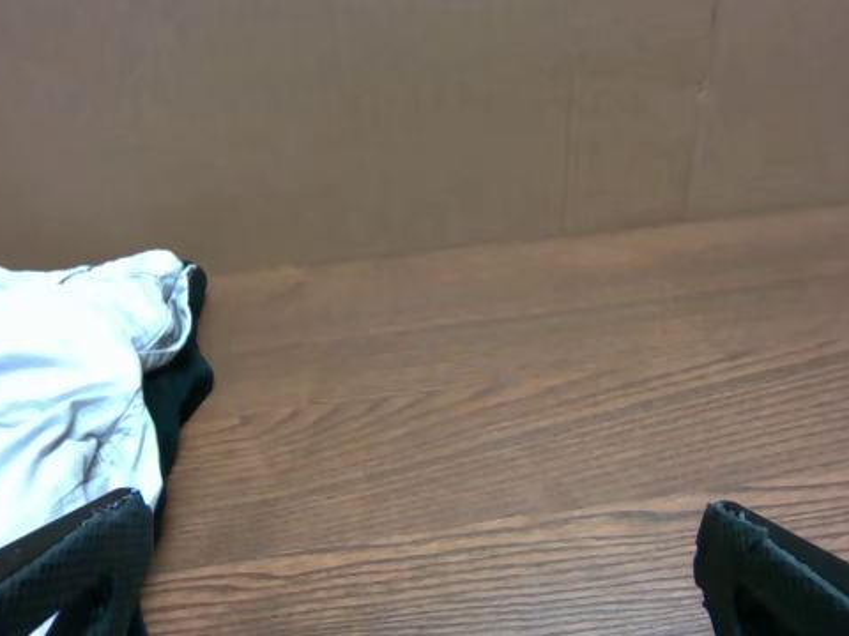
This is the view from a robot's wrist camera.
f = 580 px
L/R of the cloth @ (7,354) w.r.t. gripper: Left
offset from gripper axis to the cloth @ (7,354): 23.4 cm to the left and 8.4 cm down
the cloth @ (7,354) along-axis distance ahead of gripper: 20.4 cm
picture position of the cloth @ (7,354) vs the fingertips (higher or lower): Higher
